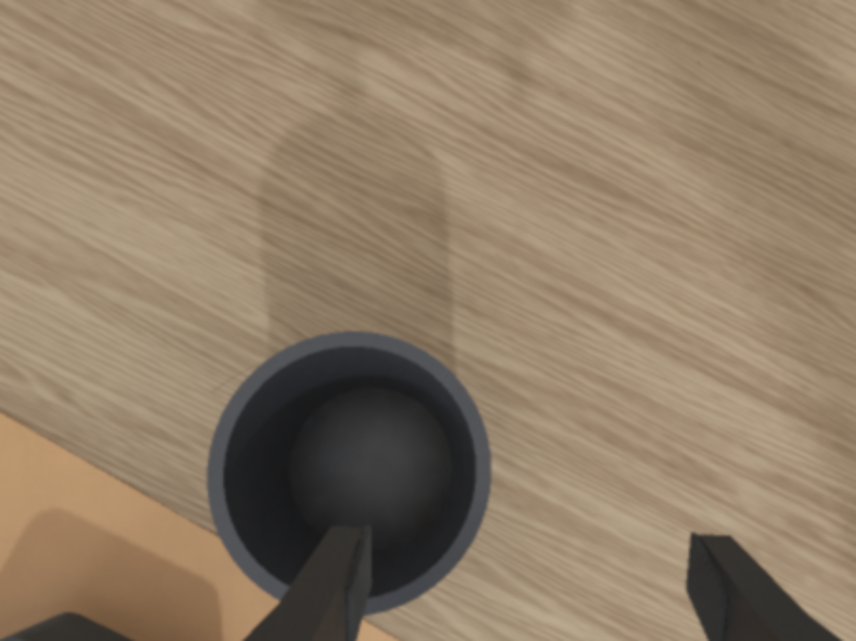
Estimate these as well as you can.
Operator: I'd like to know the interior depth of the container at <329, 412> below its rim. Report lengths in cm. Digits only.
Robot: 12
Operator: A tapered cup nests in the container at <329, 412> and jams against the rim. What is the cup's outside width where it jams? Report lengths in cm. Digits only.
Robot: 7
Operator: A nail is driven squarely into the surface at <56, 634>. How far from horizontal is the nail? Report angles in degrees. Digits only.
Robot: 0
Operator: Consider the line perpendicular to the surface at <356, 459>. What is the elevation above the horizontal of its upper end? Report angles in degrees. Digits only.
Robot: 90
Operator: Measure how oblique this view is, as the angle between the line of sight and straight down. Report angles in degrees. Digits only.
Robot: 10
